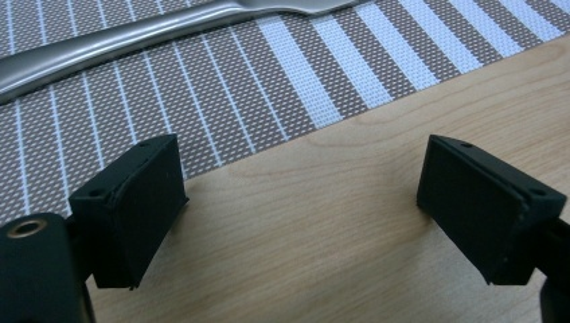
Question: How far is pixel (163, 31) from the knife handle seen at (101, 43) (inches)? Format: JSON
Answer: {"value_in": 1.0}

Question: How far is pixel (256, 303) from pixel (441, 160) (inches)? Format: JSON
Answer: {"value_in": 2.7}

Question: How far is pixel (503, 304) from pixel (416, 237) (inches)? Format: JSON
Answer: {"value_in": 1.2}

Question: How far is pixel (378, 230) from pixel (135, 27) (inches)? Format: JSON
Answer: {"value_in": 5.0}

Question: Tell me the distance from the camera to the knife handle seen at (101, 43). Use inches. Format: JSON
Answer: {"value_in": 4.7}

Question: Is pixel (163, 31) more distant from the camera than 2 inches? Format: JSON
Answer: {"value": true}

